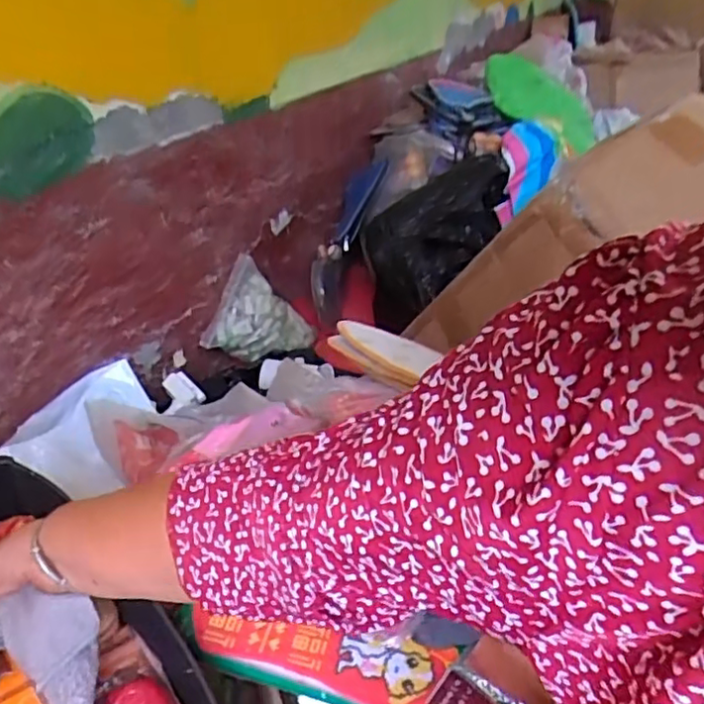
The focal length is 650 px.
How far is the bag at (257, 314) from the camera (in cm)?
137.0
